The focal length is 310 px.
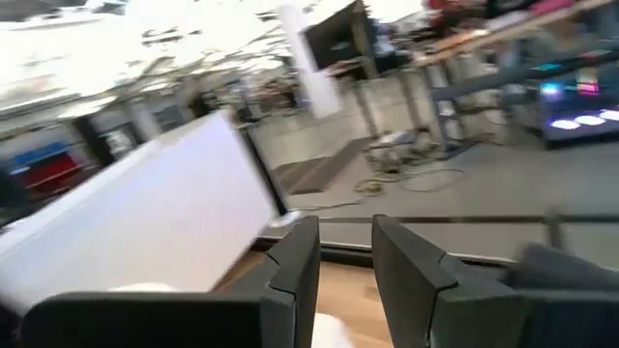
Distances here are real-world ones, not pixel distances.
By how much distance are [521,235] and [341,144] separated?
2.87m

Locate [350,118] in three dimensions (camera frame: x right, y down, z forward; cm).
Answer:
(57.1, -89.4, 488.1)

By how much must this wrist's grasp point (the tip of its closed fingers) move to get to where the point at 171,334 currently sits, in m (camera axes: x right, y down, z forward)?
(-0.027, 0.000, -0.074)

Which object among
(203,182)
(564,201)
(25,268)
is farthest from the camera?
(564,201)

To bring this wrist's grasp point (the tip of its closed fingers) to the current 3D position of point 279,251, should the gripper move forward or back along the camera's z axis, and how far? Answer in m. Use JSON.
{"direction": "back", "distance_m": 0.034}

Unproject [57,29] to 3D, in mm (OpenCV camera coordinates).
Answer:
(-3245, -1850, 3902)

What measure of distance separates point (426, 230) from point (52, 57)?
4.91 m

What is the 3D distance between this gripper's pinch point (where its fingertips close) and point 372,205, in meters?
2.51

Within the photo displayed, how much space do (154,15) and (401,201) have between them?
13.556 ft

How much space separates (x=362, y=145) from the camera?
4.00 m

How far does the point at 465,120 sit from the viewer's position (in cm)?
327.6

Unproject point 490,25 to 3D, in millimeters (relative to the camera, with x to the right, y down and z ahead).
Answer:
(1350, -1147, 2359)

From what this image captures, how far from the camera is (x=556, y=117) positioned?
2.33 m

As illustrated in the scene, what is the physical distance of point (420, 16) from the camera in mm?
2791

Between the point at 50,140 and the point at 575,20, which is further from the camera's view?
the point at 50,140

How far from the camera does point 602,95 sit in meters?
2.14

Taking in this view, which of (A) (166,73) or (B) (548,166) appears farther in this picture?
(A) (166,73)

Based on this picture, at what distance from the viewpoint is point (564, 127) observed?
2306 mm

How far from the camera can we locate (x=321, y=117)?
16.709 feet

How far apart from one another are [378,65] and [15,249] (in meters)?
2.78

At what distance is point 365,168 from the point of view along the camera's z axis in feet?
10.85

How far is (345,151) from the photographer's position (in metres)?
4.00

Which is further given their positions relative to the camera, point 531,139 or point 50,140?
point 50,140

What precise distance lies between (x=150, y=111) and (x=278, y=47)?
2.15 meters

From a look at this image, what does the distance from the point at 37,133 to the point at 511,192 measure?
5.50 m

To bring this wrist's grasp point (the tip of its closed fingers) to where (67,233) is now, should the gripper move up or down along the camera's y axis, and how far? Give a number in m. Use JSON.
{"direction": "down", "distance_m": 0.046}

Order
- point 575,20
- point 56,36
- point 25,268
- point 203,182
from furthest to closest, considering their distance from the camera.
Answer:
1. point 56,36
2. point 575,20
3. point 203,182
4. point 25,268
